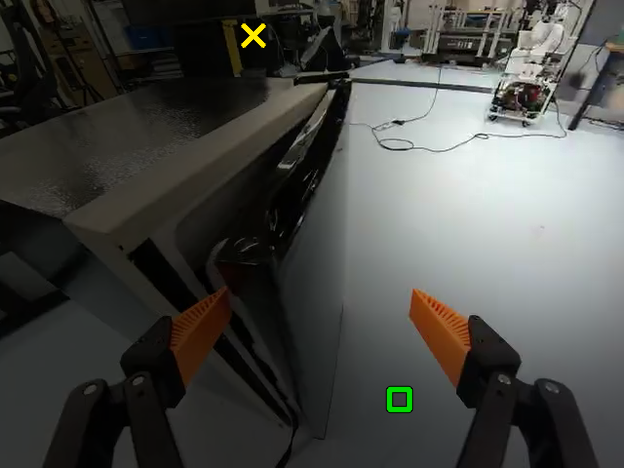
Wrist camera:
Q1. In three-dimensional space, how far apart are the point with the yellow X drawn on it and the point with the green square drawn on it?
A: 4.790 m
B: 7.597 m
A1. A: 4.790 m

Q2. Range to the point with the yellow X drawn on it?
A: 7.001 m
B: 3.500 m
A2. B: 3.500 m

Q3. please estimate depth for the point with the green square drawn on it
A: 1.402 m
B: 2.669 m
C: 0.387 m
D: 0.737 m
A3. D: 0.737 m

